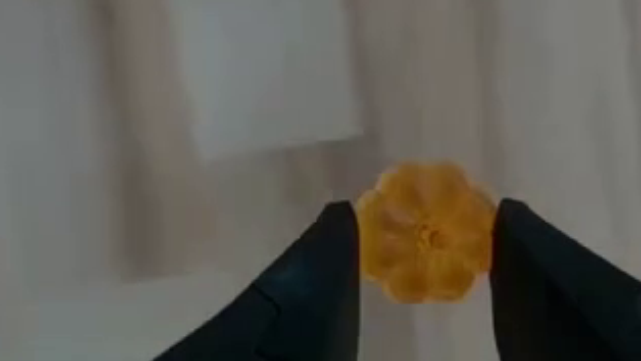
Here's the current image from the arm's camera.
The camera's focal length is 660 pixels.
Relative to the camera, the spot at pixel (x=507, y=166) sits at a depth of 17.0cm.
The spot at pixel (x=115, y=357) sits 17.3cm from the camera.
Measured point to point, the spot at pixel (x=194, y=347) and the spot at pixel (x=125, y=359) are 11.8cm apart.
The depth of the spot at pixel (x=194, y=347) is 6.5cm.
